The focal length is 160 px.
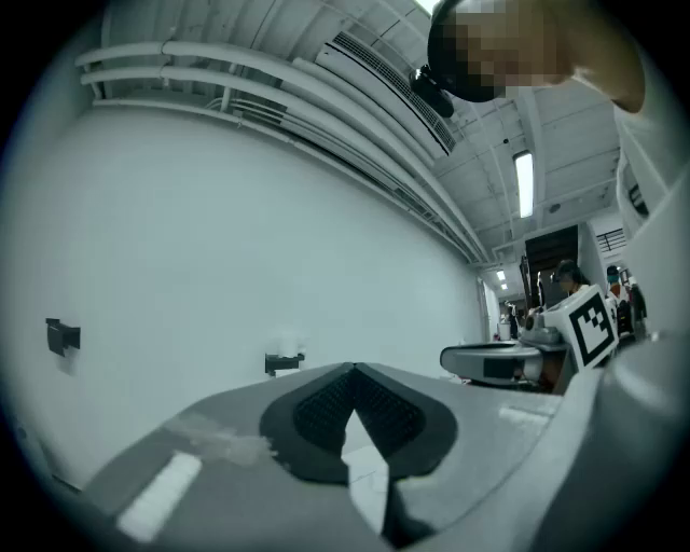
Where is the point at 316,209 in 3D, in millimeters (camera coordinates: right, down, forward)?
(-215, -473, 1057)

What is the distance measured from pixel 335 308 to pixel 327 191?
2.890 feet

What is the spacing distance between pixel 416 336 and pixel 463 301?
5.357ft

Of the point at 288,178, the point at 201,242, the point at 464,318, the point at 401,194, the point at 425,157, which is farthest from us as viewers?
the point at 464,318

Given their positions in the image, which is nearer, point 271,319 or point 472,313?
point 271,319

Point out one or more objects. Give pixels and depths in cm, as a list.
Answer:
- holder (284, 362): 72.3 cm

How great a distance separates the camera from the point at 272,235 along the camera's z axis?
2.736ft

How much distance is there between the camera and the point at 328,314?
927 millimetres

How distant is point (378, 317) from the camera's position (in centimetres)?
115.5

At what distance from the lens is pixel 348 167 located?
1251 millimetres

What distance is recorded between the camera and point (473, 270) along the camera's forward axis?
130.31 inches

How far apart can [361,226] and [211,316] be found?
3.769ft

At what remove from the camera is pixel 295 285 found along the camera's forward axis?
855mm

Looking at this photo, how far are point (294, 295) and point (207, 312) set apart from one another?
1.398 feet

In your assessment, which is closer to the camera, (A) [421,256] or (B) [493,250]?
(A) [421,256]

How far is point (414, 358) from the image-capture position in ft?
4.249

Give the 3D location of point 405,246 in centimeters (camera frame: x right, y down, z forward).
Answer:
(59.8, -33.2, 160.5)

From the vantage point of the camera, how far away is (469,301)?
261.4cm
